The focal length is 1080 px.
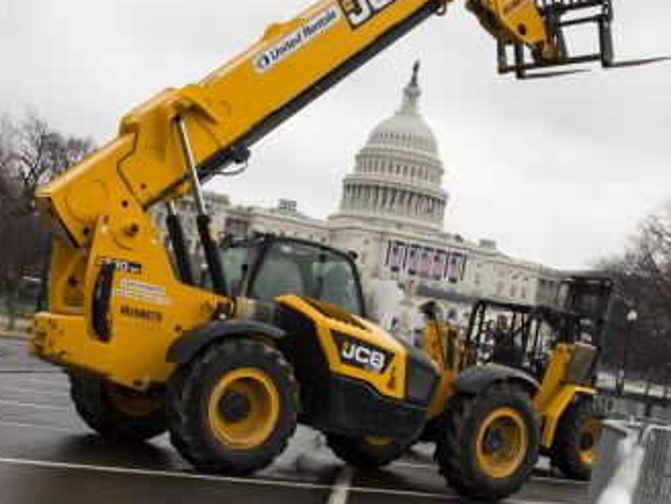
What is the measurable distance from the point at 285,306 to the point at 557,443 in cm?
584

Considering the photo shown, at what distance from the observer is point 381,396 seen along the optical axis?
31.1 ft

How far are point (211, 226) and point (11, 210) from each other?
45.7 m

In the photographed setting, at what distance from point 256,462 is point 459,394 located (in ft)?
8.09

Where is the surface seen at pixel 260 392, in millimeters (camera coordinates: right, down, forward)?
(-606, 1144, 8879)

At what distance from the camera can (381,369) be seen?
31.2 feet

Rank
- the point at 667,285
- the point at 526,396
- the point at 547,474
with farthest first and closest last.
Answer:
the point at 667,285 → the point at 547,474 → the point at 526,396

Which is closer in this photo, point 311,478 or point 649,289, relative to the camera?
point 311,478

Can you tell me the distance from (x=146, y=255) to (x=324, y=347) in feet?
5.51

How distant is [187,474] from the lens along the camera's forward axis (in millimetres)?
8938

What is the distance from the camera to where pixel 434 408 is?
11855 mm

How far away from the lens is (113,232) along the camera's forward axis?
8.98 m

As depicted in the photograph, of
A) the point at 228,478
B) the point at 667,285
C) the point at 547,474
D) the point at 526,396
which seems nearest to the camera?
the point at 228,478

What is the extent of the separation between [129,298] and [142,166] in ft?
3.85

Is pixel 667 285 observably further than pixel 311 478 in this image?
Yes

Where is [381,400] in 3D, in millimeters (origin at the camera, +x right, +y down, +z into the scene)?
(405, 1302, 9477)

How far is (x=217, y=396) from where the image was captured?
8650 millimetres

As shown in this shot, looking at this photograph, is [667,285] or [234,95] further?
[667,285]

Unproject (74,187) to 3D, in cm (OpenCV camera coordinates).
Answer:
(-212, -52, 898)

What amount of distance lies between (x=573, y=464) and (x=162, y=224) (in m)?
6.89

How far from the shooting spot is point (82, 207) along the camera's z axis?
353 inches

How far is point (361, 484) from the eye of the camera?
1036cm

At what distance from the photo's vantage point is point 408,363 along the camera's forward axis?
32.1 ft
